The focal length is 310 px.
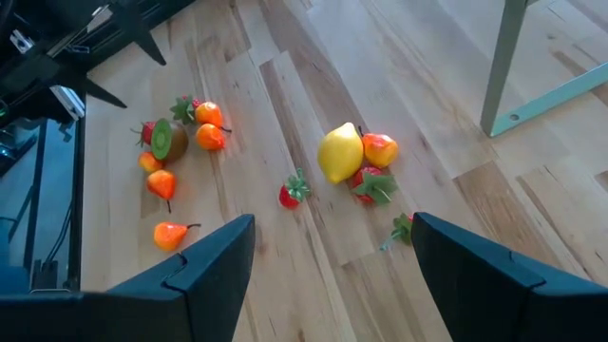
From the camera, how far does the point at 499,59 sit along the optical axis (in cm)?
19.9

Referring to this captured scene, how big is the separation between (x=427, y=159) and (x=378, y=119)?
0.066 meters

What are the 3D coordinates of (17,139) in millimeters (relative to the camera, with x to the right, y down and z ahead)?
(-2073, -222, 2152)

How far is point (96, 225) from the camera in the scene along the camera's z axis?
0.410 metres

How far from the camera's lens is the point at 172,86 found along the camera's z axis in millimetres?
460

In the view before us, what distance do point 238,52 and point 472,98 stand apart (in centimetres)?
31.0

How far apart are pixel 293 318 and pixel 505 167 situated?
228 mm

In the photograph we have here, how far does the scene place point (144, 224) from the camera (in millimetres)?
380

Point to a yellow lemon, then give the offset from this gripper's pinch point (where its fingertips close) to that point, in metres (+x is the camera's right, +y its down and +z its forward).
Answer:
(339,155), offset (0.017, -0.032, 0.173)

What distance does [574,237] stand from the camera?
0.226 meters

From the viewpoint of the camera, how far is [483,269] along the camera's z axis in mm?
69

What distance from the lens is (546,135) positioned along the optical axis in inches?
10.16

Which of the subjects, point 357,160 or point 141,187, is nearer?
point 357,160

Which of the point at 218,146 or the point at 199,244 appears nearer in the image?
the point at 199,244

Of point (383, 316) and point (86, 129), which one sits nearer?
point (383, 316)

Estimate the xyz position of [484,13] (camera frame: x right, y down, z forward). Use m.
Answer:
(0.183, -0.165, 0.320)

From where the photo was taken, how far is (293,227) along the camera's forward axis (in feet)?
1.015

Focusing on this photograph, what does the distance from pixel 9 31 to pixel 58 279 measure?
15.50 inches
